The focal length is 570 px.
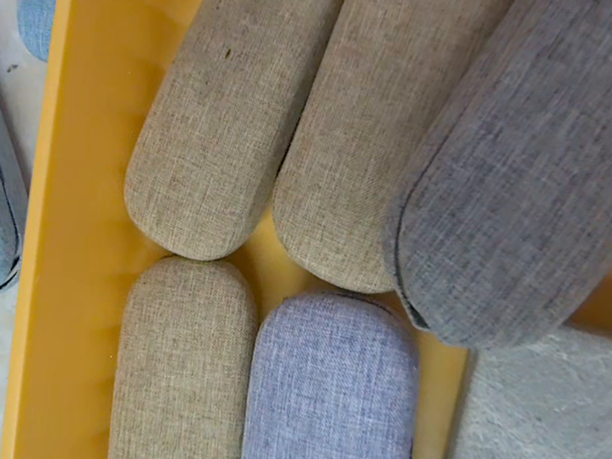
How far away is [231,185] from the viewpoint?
221mm

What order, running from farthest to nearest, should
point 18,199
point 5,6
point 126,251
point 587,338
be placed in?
point 5,6, point 18,199, point 126,251, point 587,338

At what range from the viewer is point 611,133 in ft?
0.51

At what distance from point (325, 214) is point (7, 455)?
0.15 meters

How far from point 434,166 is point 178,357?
0.13 meters

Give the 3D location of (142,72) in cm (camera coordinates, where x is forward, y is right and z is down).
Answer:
(24.0, -7.1, -6.3)

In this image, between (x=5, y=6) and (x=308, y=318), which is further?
(x=5, y=6)

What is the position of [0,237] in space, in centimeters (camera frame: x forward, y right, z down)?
(27.6, -15.5, 0.4)

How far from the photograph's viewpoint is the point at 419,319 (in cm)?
17.6

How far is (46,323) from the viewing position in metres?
0.22

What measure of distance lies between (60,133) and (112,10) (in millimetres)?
52

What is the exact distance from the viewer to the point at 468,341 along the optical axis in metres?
0.16

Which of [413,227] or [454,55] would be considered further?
[454,55]

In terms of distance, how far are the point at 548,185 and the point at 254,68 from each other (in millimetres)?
116

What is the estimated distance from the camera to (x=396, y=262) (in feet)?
0.56

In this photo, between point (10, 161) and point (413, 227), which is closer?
point (413, 227)

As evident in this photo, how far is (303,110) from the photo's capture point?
0.724ft

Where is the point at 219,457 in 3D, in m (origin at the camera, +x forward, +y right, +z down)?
(0.224, -0.035, 0.084)

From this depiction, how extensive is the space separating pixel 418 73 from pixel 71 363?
17.1 cm

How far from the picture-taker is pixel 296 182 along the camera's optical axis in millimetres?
207

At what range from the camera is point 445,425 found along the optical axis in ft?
0.73

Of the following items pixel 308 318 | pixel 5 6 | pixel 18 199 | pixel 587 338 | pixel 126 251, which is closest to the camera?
pixel 587 338

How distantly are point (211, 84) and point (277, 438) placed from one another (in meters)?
0.13
